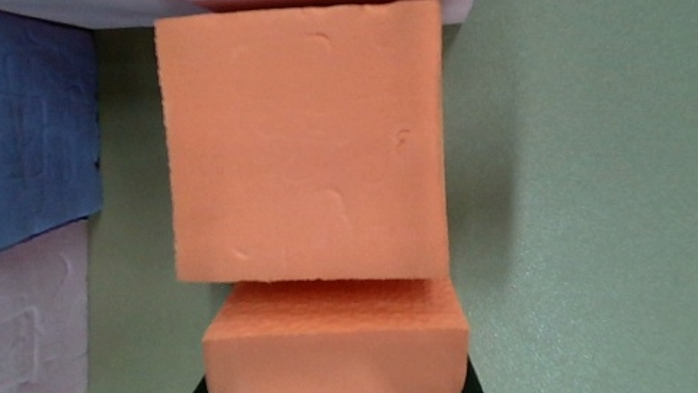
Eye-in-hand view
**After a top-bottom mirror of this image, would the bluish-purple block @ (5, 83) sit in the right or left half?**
left

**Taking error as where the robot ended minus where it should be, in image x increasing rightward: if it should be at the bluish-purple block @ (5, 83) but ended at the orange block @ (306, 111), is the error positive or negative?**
positive

